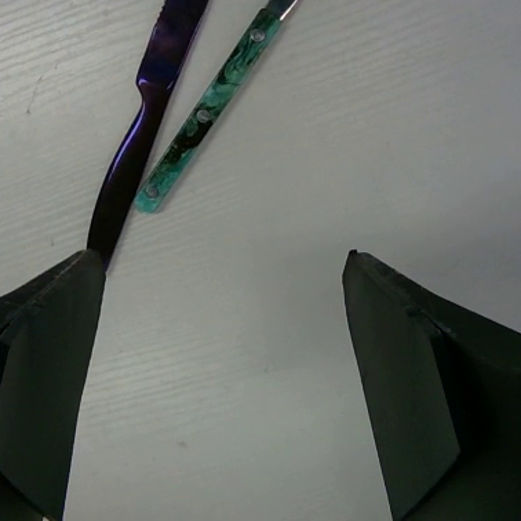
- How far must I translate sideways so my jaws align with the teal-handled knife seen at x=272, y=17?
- right by 0.9 inches
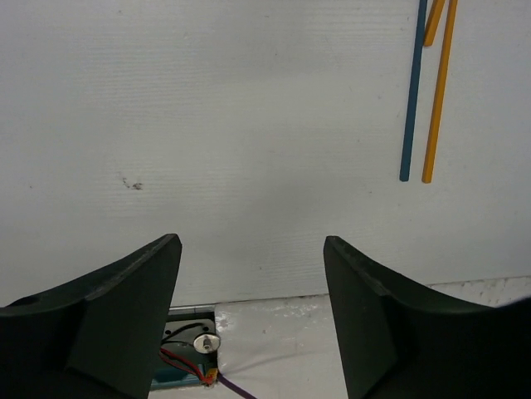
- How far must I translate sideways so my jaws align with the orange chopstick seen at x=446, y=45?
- right by 6.0 inches
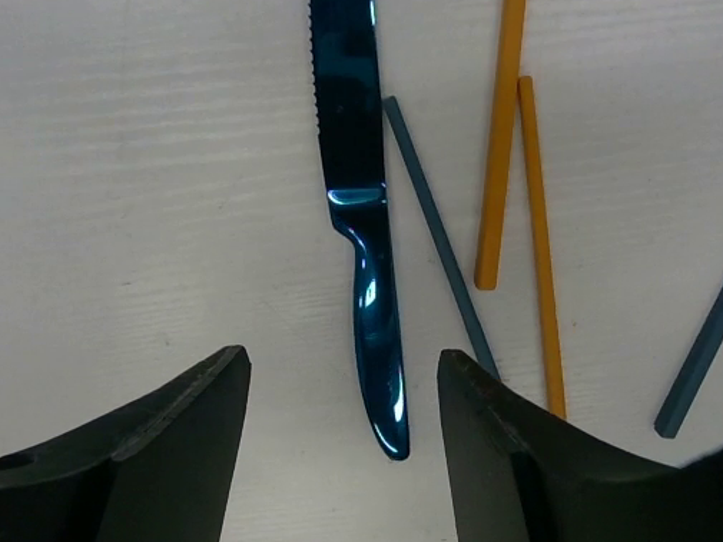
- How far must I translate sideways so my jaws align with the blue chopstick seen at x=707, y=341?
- right by 5.4 inches
